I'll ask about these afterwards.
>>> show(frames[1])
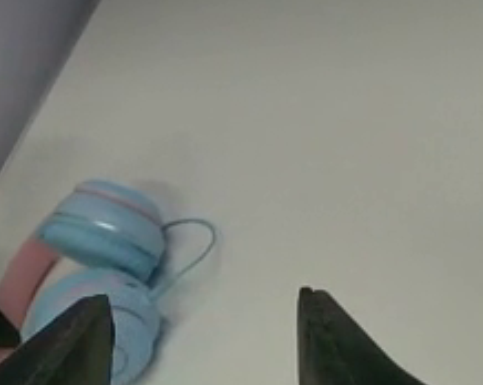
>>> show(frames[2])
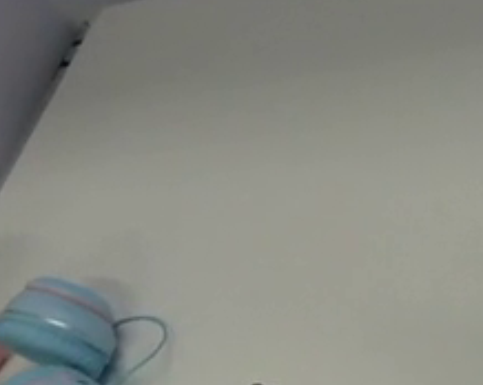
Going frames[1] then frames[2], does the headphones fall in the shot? Yes.
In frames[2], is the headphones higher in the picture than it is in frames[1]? No.
